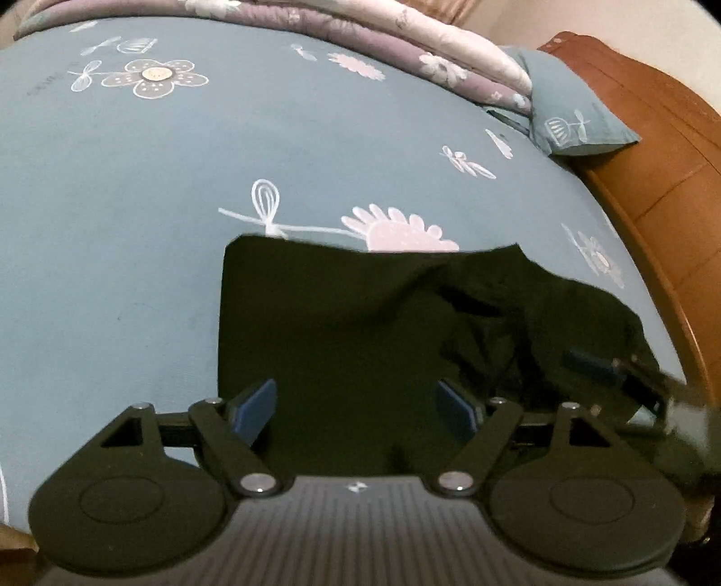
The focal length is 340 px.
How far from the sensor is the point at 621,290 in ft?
1.920

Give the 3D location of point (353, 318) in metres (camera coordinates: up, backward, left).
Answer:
(-0.009, -0.249, 0.003)

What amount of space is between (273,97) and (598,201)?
1070 mm

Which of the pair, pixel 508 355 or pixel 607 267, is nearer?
pixel 508 355

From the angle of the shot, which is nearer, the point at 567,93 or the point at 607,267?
the point at 607,267

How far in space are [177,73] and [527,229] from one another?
0.631 m

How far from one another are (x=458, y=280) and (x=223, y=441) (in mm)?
278

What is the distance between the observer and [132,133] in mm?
278

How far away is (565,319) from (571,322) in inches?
0.57

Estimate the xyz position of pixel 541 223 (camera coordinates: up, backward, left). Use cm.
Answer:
(15.2, -54.5, -34.4)

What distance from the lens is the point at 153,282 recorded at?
0.693 ft

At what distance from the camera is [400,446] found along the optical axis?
0.703 ft

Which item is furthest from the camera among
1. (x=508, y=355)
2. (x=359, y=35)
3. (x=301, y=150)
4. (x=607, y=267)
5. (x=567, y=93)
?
(x=567, y=93)

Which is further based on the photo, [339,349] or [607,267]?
[607,267]

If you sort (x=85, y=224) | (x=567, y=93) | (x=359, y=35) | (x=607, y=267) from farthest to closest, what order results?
(x=567, y=93)
(x=359, y=35)
(x=607, y=267)
(x=85, y=224)

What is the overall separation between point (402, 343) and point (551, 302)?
25.1 cm

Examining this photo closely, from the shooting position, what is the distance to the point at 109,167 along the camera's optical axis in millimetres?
243

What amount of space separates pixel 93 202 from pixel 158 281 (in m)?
0.117

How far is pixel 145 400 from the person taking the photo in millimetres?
172

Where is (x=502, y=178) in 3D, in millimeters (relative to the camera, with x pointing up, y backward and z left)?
(248, -581, -285)

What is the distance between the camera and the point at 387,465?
204 millimetres

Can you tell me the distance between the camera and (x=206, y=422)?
0.086 metres

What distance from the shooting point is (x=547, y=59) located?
0.901 metres
